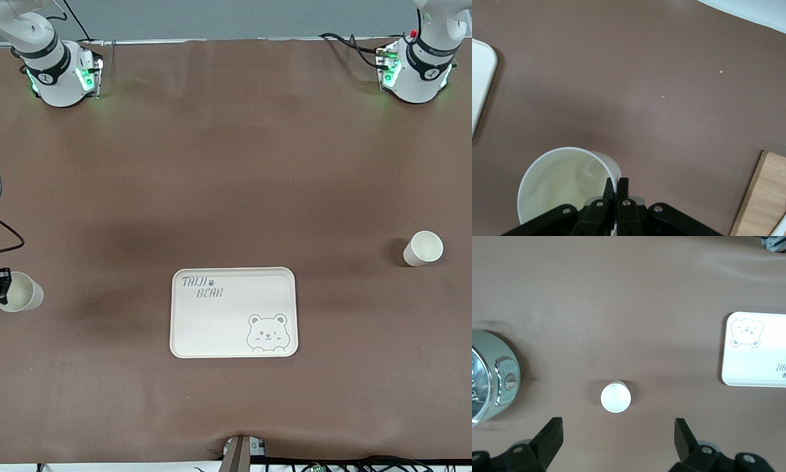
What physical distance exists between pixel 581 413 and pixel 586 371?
13.1cm

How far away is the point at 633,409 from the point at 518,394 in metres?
0.346

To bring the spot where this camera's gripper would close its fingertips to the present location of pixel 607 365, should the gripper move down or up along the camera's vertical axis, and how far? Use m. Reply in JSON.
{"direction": "up", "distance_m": 0.033}

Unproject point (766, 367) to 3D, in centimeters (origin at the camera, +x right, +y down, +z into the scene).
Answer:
(42.1, 3.7, 58.3)

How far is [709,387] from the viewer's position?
1.917 feet

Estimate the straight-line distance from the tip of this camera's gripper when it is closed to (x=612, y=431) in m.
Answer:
0.454

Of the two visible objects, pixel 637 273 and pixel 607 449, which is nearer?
pixel 637 273

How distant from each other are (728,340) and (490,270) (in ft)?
2.324

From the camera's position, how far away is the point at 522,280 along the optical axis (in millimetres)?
526

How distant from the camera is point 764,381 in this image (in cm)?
58.6

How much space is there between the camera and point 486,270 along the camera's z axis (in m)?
0.519

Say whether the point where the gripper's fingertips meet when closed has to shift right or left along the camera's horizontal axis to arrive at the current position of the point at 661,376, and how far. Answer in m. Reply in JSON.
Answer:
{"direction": "right", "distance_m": 0.102}

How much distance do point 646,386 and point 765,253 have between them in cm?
52.5

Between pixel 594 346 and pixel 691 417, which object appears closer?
pixel 594 346

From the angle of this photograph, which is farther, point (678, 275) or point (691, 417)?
point (691, 417)

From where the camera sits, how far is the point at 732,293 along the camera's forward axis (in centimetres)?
55.8

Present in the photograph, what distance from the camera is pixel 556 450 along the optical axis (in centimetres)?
13.8

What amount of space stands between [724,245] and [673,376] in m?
0.406

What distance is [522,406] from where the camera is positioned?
56.3cm

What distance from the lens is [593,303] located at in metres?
0.542

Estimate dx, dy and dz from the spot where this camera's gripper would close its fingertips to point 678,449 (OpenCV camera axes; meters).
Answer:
(0.045, 0.004, -0.030)

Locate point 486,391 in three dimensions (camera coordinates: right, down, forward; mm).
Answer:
(-371, 93, 487)

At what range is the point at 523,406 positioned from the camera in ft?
1.848

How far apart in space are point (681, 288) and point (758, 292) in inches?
9.16

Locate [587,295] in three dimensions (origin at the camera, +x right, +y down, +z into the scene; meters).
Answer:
(-0.122, -0.171, 0.539)
